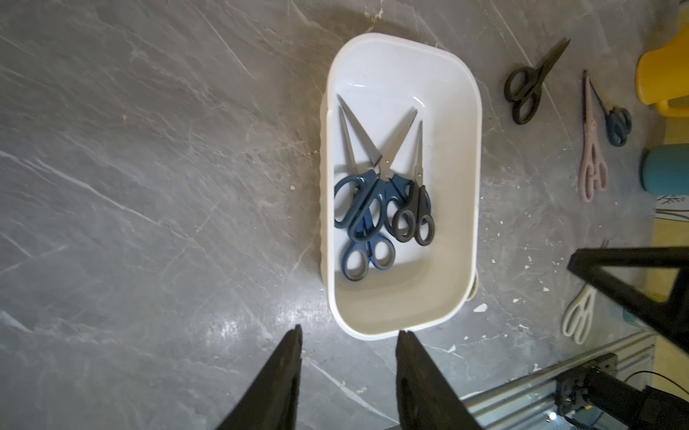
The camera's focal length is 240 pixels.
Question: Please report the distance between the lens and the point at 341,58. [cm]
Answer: 18.5 centimetres.

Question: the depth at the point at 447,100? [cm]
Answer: 26.5 centimetres.

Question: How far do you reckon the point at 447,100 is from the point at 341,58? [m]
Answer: 0.140 metres.

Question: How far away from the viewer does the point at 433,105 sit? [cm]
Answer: 28.4 centimetres.

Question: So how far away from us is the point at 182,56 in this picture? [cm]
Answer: 20.0 centimetres.

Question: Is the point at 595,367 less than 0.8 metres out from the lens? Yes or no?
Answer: Yes.

